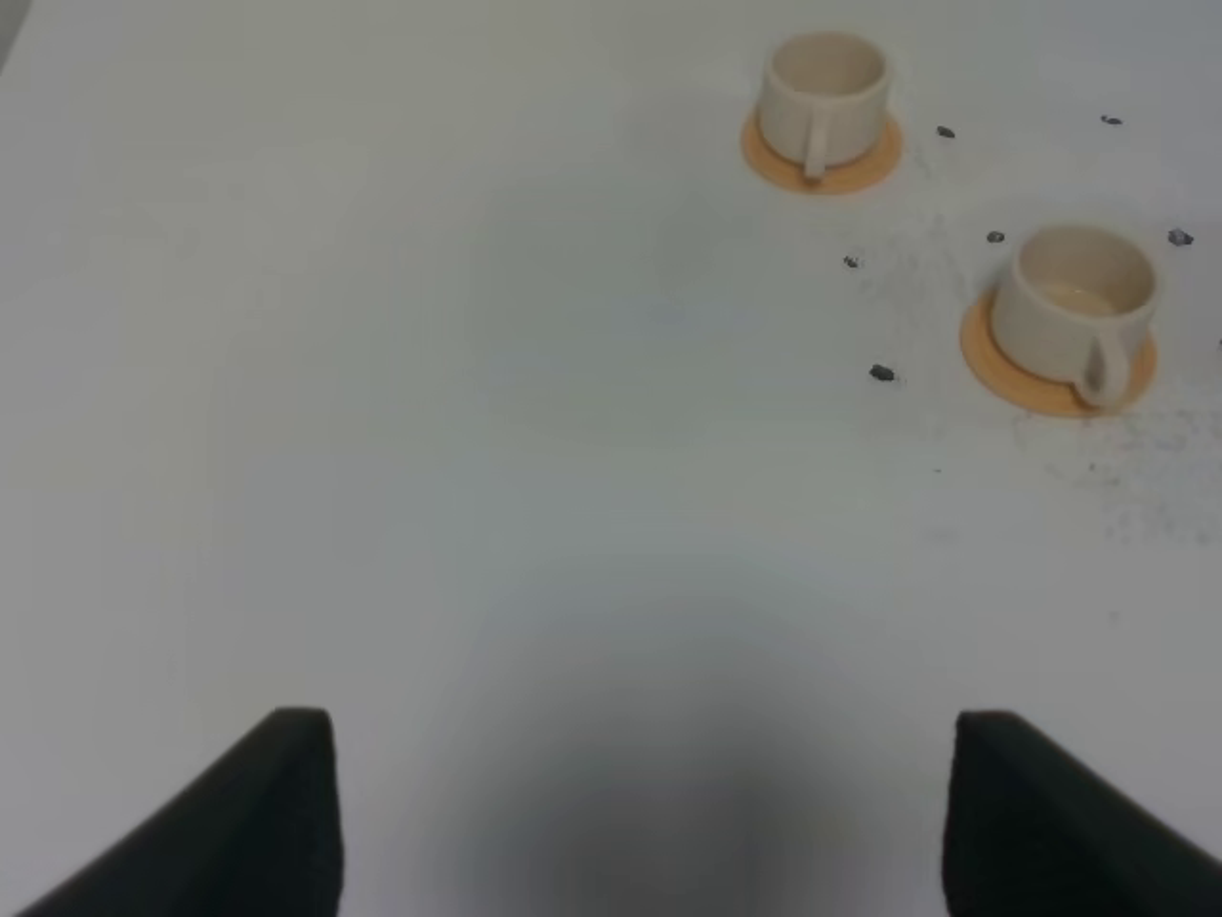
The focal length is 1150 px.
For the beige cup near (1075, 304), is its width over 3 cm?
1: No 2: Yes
2

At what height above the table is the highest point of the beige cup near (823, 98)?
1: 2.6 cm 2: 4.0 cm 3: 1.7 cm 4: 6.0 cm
2

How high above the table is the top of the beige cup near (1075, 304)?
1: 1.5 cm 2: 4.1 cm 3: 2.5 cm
2

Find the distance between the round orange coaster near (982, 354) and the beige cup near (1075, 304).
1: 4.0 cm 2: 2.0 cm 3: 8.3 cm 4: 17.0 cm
1

